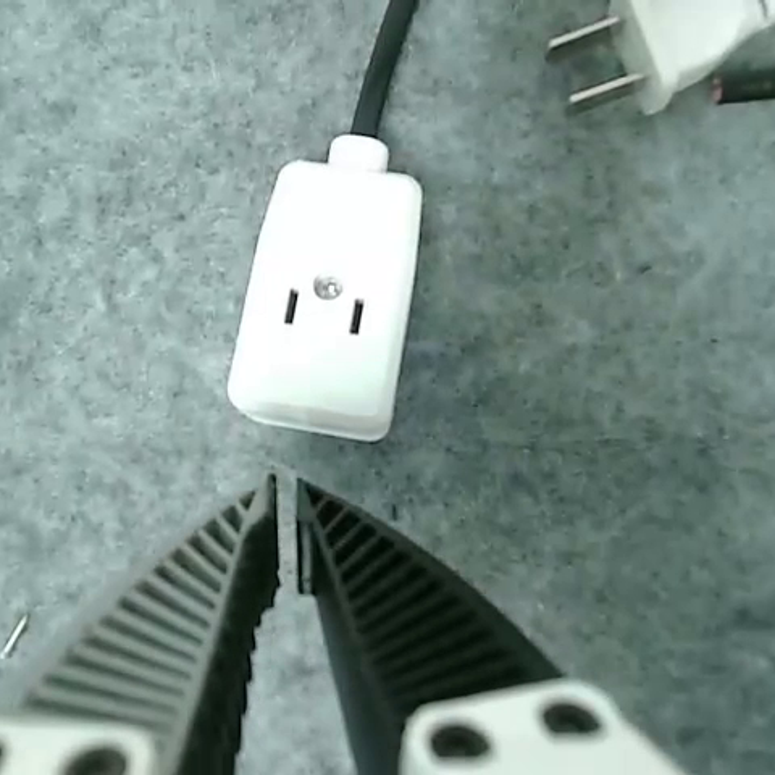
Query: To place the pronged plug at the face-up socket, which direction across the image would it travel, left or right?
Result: Left
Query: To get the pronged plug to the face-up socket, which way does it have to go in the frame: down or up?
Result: Down
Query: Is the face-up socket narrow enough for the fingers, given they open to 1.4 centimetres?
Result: No
